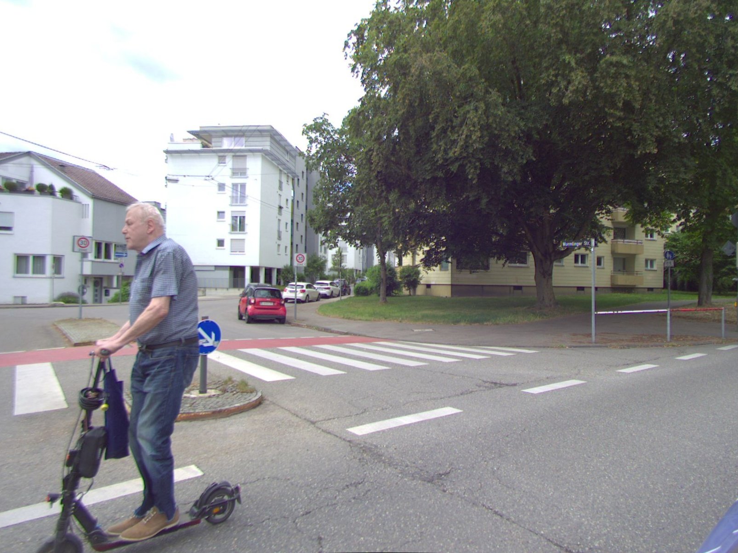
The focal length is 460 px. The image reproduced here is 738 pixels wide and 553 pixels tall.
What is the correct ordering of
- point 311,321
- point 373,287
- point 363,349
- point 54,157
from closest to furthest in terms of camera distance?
point 363,349 → point 311,321 → point 373,287 → point 54,157

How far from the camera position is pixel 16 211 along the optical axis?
3153cm

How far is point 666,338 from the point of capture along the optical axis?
13.4 m

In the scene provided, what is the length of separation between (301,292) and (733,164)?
2500cm

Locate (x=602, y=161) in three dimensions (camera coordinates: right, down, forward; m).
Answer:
(7.89, -3.76, 15.19)

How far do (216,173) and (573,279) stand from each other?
119ft

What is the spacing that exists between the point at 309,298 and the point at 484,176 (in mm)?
20276

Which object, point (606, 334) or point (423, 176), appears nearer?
point (606, 334)

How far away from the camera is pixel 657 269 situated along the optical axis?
132 ft

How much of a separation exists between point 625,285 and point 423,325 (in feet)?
98.2

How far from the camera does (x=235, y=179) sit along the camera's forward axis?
48437 millimetres

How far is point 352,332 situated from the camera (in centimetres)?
1591

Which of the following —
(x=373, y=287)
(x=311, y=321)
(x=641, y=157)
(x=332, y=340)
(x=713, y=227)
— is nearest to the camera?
(x=332, y=340)

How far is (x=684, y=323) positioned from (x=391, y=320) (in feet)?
37.5

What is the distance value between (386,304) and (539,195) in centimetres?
1120

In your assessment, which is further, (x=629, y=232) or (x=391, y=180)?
(x=629, y=232)

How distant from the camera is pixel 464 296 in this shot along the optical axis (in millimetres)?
30108

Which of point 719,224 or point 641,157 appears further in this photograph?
point 719,224

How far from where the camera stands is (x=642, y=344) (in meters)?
12.5

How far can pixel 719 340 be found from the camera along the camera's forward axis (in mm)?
13337

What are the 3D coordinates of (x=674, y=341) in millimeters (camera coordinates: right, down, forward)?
(8725, 1796, 12824)

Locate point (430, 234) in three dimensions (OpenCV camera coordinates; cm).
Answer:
(296, -194, 2198)

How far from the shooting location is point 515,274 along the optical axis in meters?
33.5
